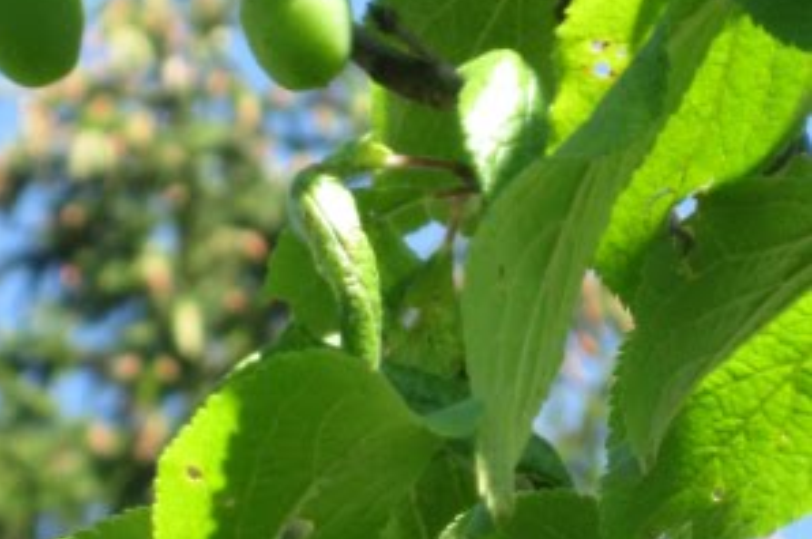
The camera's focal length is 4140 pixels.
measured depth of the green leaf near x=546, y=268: 526 millimeters
